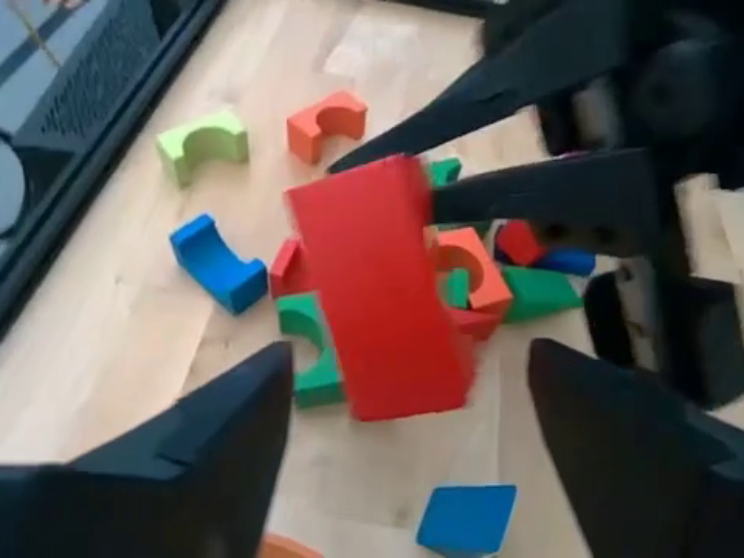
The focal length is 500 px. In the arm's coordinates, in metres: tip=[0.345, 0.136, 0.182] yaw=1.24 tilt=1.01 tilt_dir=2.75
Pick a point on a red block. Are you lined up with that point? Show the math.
Red block: at (385, 295)
Going straight down, the gripper lands at: (402, 398)
Offset right in the picture ≈ -0.006 m
Offset up in the picture ≈ 0.018 m
Picture right, in the arm's axes = (cos(yaw), sin(yaw)) = (cos(1.24), sin(1.24)) = (0.325, 0.946)
Picture up, in the arm's axes = (-sin(yaw), cos(yaw)) = (-0.946, 0.325)
Move = offset right * picture right + offset up * picture up = -0.006 * (0.325, 0.946) + 0.018 * (-0.946, 0.325) = (-0.019, 0.000) m
Goal = tip + move = (0.345, 0.136) + (-0.019, 0.000) = (0.326, 0.136) m
Length of the move = sqrt((-0.019)^2 + 0.000^2) = 0.019 m
Lined up (within 0.02 m)? 0.019 < 0.02, so yes
